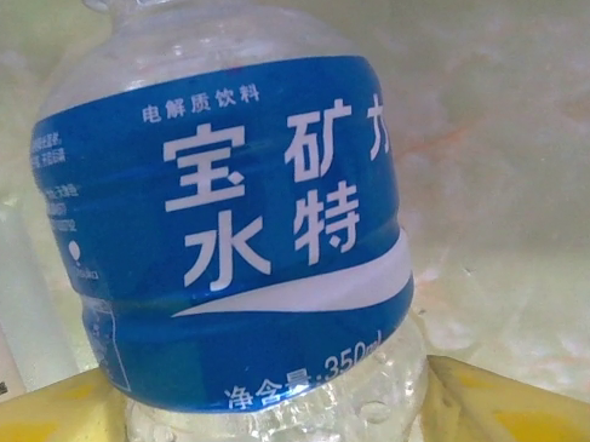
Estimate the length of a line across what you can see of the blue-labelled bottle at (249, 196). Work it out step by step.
True size ≈ 5.4 cm
Opposite edges: (54, 229), (393, 173)
Size in pixels = √((393 − 54)² + (229 − 173)²) = 344 px
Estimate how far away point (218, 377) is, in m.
0.06
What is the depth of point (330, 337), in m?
0.07
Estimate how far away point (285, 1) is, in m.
0.12
